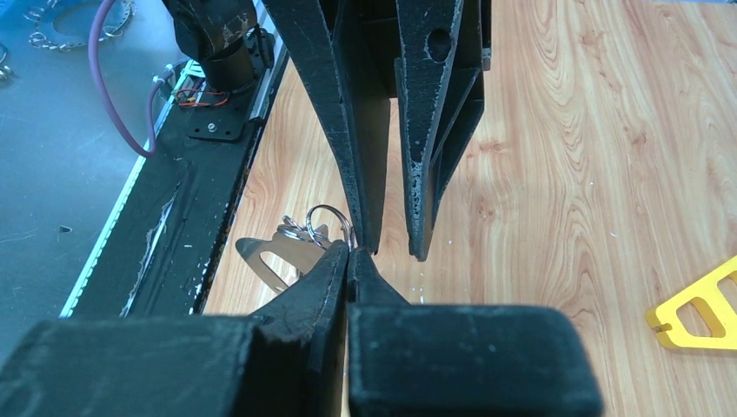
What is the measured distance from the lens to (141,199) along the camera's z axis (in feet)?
1.391

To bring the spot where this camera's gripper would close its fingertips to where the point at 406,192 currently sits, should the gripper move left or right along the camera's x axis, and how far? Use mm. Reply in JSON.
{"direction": "right", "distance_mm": 21}

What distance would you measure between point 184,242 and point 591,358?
418mm

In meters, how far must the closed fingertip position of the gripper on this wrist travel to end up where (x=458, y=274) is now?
0.255

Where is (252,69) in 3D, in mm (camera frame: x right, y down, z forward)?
(-148, -179, 489)

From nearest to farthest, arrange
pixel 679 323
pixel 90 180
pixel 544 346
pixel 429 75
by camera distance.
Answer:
pixel 544 346
pixel 429 75
pixel 679 323
pixel 90 180

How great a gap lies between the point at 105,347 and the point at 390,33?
0.139m

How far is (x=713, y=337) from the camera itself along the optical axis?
0.344 meters

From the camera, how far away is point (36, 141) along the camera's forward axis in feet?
1.538

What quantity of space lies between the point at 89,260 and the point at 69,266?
0.019 m

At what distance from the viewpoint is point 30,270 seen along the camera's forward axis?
38.6cm

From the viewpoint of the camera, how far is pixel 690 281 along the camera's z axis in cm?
36.9

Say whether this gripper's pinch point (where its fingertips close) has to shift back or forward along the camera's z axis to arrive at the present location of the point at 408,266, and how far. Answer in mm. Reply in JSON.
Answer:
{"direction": "forward", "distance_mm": 234}

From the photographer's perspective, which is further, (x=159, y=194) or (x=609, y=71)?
(x=609, y=71)

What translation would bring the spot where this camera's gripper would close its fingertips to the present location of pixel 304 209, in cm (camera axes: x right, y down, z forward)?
(-6.1, -1.4, 26.9)

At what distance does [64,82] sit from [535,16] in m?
0.697

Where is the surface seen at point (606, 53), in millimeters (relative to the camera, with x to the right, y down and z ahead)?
(346, -219, 529)

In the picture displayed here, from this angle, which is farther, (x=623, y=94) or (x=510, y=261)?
(x=623, y=94)

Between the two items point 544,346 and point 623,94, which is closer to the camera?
point 544,346

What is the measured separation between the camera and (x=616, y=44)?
0.537m

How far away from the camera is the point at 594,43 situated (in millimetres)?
541

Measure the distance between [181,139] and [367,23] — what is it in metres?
0.401

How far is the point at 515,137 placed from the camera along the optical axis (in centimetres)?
46.0

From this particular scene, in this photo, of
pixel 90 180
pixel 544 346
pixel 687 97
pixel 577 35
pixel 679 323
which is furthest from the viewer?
pixel 577 35

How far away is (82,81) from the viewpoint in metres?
0.518

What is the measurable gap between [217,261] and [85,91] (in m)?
0.334

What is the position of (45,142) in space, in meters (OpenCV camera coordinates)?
(-0.404, -0.080, 0.467)
